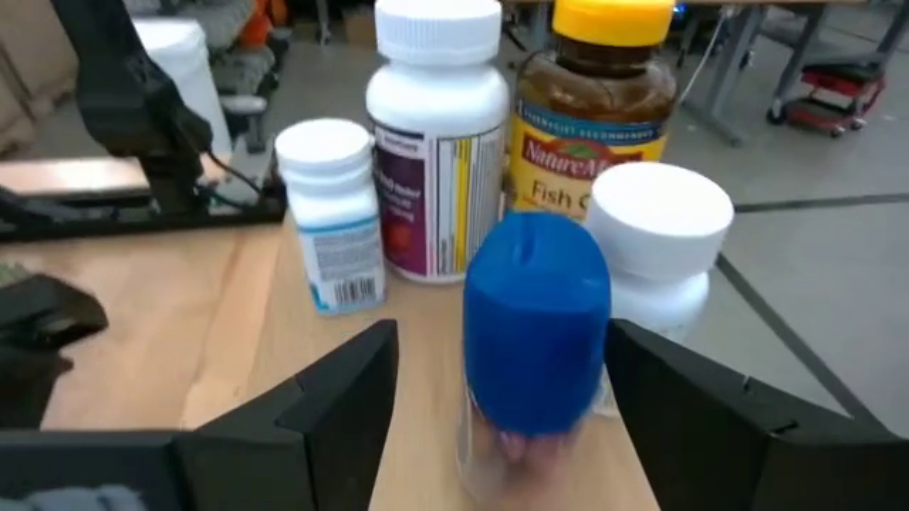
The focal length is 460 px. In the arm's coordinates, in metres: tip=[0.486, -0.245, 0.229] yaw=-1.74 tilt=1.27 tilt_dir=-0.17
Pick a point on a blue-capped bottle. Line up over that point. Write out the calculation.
Blue-capped bottle: at (537, 320)
Spot straight below the gripper: (498, 354)
Gap right in the image: about 0.009 m
Gap up in the image: about 0.003 m
Image right, in the arm's axes = (cos(yaw), sin(yaw)) = (cos(-1.74), sin(-1.74)) = (-0.168, -0.986)
Image up, in the arm's axes = (-sin(yaw), cos(yaw)) = (0.986, -0.168)
Move = gap right * image right + gap up * image up = 0.009 * (-0.168, -0.986) + 0.003 * (0.986, -0.168) = (0.001, -0.009) m
New position = tip + move = (0.486, -0.245) + (0.001, -0.009) = (0.487, -0.254) m
Length of the move = sqrt(0.001^2 + (-0.009)^2) = 0.009 m
Already lined up (within 0.02 m)? 0.009 < 0.02, so yes
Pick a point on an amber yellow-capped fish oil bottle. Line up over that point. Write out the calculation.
Amber yellow-capped fish oil bottle: at (597, 105)
Spot straight below the gripper: (498, 354)
Gap right in the image: about 0.046 m
Gap up in the image: about 0.111 m
Image right, in the arm's axes = (cos(yaw), sin(yaw)) = (cos(-1.74), sin(-1.74)) = (-0.168, -0.986)
Image up, in the arm's axes = (-sin(yaw), cos(yaw)) = (0.986, -0.168)
Move = gap right * image right + gap up * image up = 0.046 * (-0.168, -0.986) + 0.111 * (0.986, -0.168) = (0.102, -0.064) m
New position = tip + move = (0.486, -0.245) + (0.102, -0.064) = (0.588, -0.309) m
Length of the move = sqrt(0.102^2 + (-0.064)^2) = 0.120 m
Already lined up (within 0.02 m)? 0.120 >= 0.02, so no
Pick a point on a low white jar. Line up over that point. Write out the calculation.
Low white jar: at (656, 233)
Spot straight below the gripper: (498, 354)
Gap right in the image: about 0.049 m
Gap up in the image: about 0.037 m
Image right, in the arm's axes = (cos(yaw), sin(yaw)) = (cos(-1.74), sin(-1.74)) = (-0.168, -0.986)
Image up, in the arm's axes = (-sin(yaw), cos(yaw)) = (0.986, -0.168)
Move = gap right * image right + gap up * image up = 0.049 * (-0.168, -0.986) + 0.037 * (0.986, -0.168) = (0.028, -0.055) m
New position = tip + move = (0.486, -0.245) + (0.028, -0.055) = (0.514, -0.300) m
Length of the move = sqrt(0.028^2 + (-0.055)^2) = 0.062 m
Already lined up (within 0.02 m)? 0.062 >= 0.02, so no
